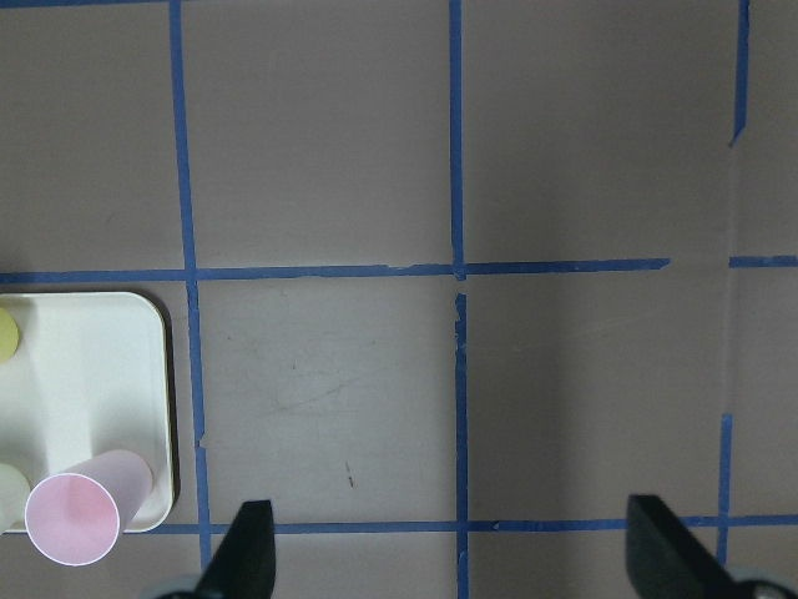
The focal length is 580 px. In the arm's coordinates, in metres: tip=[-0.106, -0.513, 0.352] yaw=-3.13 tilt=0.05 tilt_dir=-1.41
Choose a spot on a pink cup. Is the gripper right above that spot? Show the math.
Pink cup: at (74, 519)
Where the gripper would land: (423, 341)
Gap right in the picture: about -0.287 m
Gap up in the picture: about -0.132 m
Picture right, in the arm's axes = (cos(yaw), sin(yaw)) = (cos(-3.13), sin(-3.13)) = (-1.000, -0.012)
Picture up, in the arm's axes = (-sin(yaw), cos(yaw)) = (0.012, -1.000)
Move = gap right * picture right + gap up * picture up = -0.287 * (-1.000, -0.012) + (-0.132) * (0.012, -1.000) = (0.285, 0.135) m
Target = tip + move = (-0.106, -0.513) + (0.285, 0.135) = (0.179, -0.378) m
Distance to move = sqrt(0.285^2 + 0.135^2) = 0.315 m
Lined up (within 0.02 m)? 0.315 >= 0.02, so no
